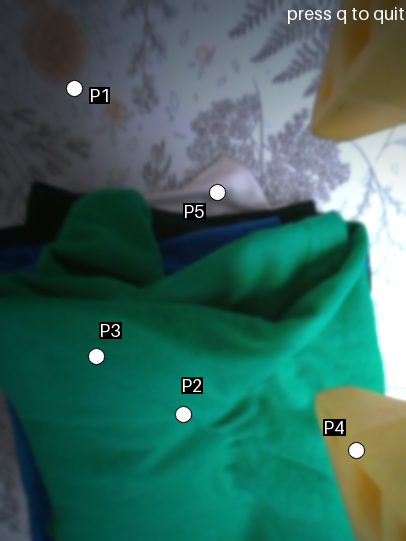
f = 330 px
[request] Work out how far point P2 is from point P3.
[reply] I get 0.050 m.
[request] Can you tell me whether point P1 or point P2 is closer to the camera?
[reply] Point P2, by the look of it.
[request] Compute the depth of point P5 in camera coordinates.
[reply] 0.223 m, roughly.
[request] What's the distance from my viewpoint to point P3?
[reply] Close to 0.129 m.
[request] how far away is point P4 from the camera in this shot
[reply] Roughly 0.068 m.
